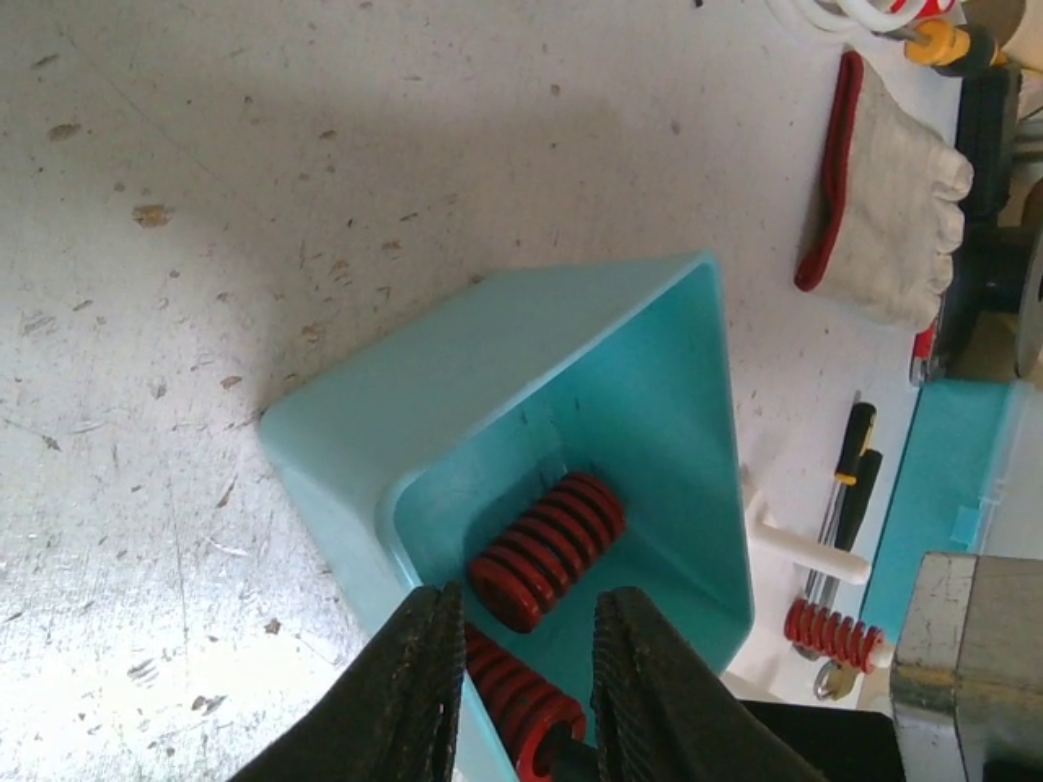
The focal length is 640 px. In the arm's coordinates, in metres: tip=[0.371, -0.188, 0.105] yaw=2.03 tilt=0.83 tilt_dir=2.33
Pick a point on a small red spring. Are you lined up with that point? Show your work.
Small red spring: at (551, 544)
Spot straight below the gripper: (277, 479)
Error right in the image ≈ 0.079 m
Error up in the image ≈ -0.038 m
Image right, in the arm's axes = (cos(yaw), sin(yaw)) = (cos(2.03), sin(2.03)) = (-0.443, 0.896)
Image up, in the arm's axes = (-sin(yaw), cos(yaw)) = (-0.896, -0.443)
Move = error right * image right + error up * image up = 0.079 * (-0.443, 0.896) + (-0.038) * (-0.896, -0.443) = (-0.001, 0.088) m
Target = tip + move = (0.371, -0.188) + (-0.001, 0.088) = (0.370, -0.100) m
Length of the move = sqrt((-0.001)^2 + 0.088^2) = 0.088 m
Lined up (within 0.02 m)? 0.088 >= 0.02, so no
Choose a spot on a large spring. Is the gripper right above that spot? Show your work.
Large spring: at (820, 628)
Spot straight below the gripper: (277, 479)
Error right in the image ≈ 0.326 m
Error up in the image ≈ -0.182 m
Image right, in the arm's axes = (cos(yaw), sin(yaw)) = (cos(2.03), sin(2.03)) = (-0.443, 0.896)
Image up, in the arm's axes = (-sin(yaw), cos(yaw)) = (-0.896, -0.443)
Move = error right * image right + error up * image up = 0.326 * (-0.443, 0.896) + (-0.182) * (-0.896, -0.443) = (0.019, 0.373) m
Target = tip + move = (0.371, -0.188) + (0.019, 0.373) = (0.390, 0.185) m
Length of the move = sqrt(0.019^2 + 0.373^2) = 0.373 m
Lined up (within 0.02 m)? 0.373 >= 0.02, so no
